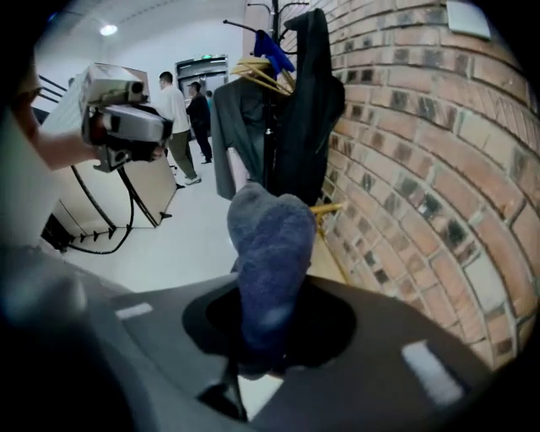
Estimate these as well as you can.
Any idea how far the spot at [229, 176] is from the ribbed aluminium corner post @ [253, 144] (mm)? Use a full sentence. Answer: This image doesn't seem to have a ribbed aluminium corner post in it.
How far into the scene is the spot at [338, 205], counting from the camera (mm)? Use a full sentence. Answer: The depth of the spot at [338, 205] is 441 millimetres.
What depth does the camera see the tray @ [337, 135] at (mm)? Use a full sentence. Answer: I don't see any tray in this image.
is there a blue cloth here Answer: Yes
